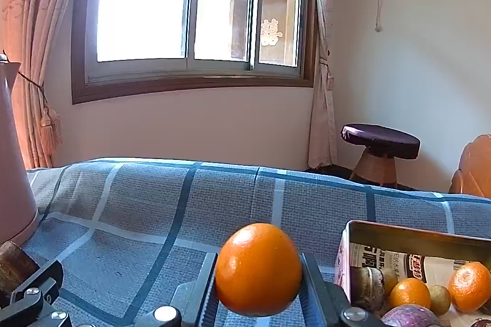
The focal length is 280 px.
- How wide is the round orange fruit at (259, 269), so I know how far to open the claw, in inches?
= 1.3
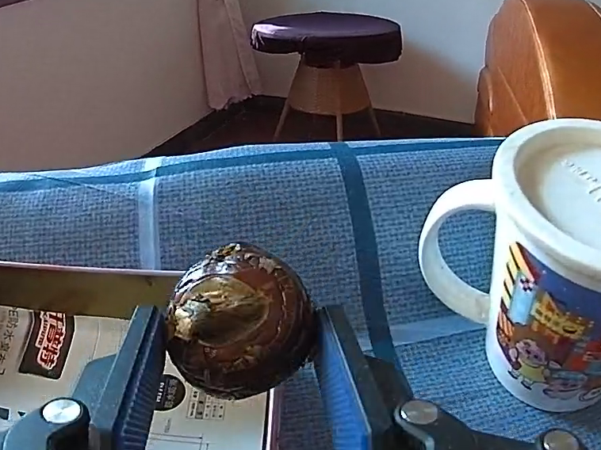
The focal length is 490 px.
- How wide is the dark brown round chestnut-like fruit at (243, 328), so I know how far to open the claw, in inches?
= 1.5
